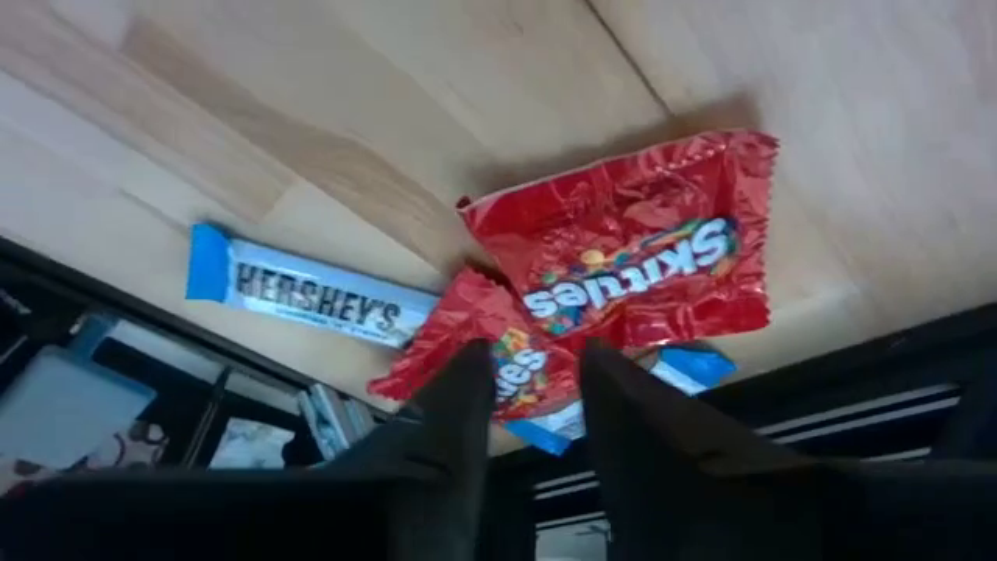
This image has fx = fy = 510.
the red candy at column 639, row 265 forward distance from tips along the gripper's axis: 0.053 m
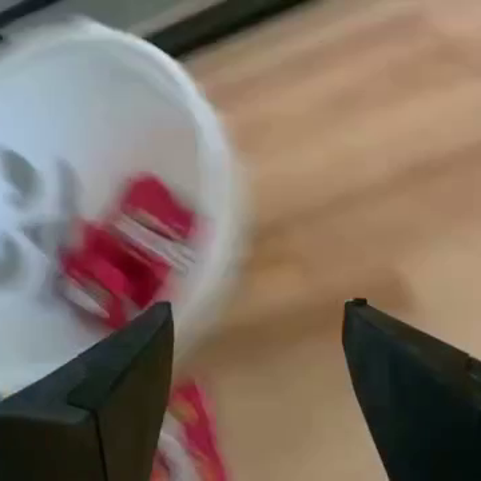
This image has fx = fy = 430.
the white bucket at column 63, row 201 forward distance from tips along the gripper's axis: 0.150 m
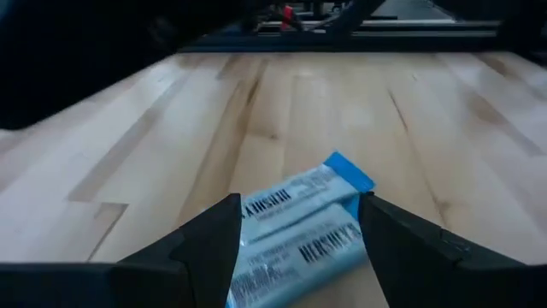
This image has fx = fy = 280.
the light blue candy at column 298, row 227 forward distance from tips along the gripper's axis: 0.024 m
